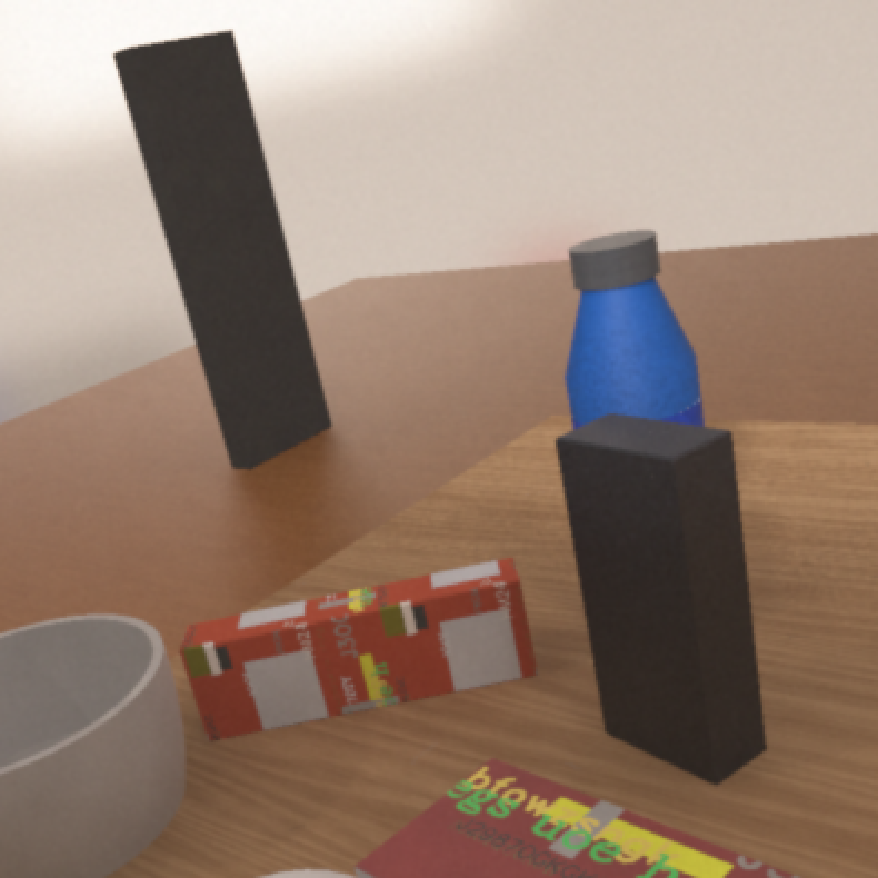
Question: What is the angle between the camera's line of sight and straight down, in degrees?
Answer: About 73°.

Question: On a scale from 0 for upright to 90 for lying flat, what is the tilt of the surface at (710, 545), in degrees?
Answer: About 0°.

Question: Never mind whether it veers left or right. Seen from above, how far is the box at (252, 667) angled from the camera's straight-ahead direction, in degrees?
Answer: About 90°.

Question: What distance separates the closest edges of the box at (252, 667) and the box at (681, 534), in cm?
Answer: About 4.7 cm.

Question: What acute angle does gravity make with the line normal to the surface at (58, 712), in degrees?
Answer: About 79°.

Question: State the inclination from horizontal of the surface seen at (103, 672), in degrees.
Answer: About 84°.

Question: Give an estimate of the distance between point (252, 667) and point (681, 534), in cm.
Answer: About 17.6 cm.

